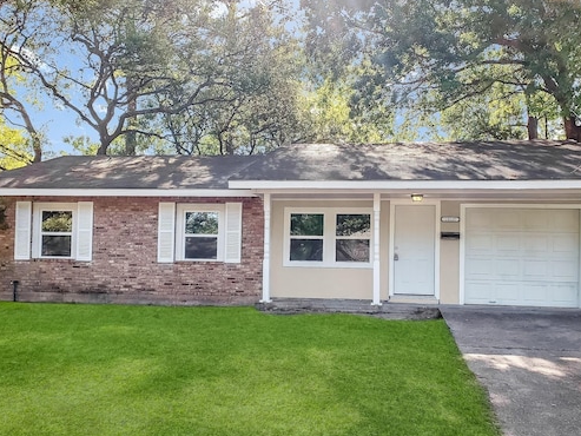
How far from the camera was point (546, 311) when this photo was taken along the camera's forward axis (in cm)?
853

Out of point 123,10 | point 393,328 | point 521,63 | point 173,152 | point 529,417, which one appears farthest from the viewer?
point 173,152

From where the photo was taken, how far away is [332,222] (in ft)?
32.5

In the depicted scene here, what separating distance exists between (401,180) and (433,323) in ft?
8.50

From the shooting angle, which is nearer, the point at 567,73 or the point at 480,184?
the point at 480,184

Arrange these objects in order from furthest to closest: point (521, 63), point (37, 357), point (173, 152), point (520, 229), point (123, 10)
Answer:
point (173, 152)
point (123, 10)
point (521, 63)
point (520, 229)
point (37, 357)

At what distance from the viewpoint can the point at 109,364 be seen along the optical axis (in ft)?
18.2

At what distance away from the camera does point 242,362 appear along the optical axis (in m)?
5.55

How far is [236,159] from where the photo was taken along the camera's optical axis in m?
13.0

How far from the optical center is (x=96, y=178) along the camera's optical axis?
11.2 metres

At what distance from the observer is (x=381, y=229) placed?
9.64 meters

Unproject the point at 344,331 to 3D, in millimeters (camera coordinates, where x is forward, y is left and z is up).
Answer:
(7146, -851, -1774)

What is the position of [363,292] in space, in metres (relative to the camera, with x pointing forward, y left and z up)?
(9.68, -1.55, -1.58)

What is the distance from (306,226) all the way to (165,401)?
20.0 ft

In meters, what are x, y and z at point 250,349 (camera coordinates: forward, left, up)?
(6.15, 0.53, -1.75)

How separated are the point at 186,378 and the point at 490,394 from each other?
3108 millimetres

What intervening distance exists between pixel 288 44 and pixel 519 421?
18.8 metres

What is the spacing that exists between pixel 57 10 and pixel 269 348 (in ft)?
51.7

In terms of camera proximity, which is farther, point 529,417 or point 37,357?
point 37,357

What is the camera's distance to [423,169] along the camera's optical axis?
8.92 m

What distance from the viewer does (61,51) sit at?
18584 mm

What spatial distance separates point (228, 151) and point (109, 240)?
11.9m

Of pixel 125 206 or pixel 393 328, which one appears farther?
pixel 125 206
